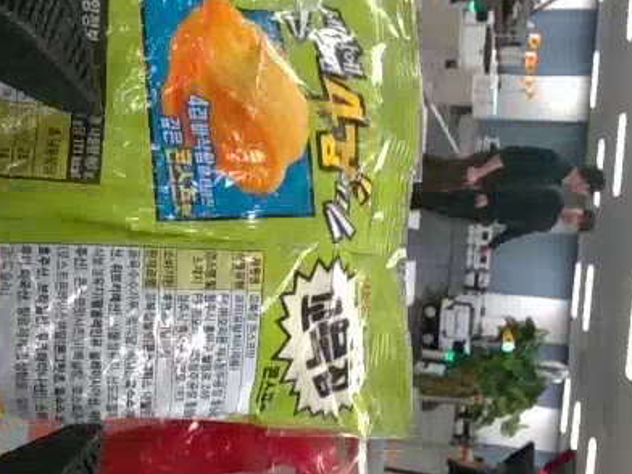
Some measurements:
[INFO] point (97, 41) depth estimate (mm): 178
[INFO] point (390, 23) z-depth (mm): 226
[INFO] point (99, 389) distance from lens (mm): 180
[INFO] depth reading for point (320, 207) (mm): 201
[INFO] point (339, 78) depth (from camera) (mm): 211
[INFO] point (207, 42) z distance from camera (mm): 188
[INFO] point (287, 28) depth value (mm): 204
[INFO] 3D dist point (99, 389) to point (207, 42) (mm): 104
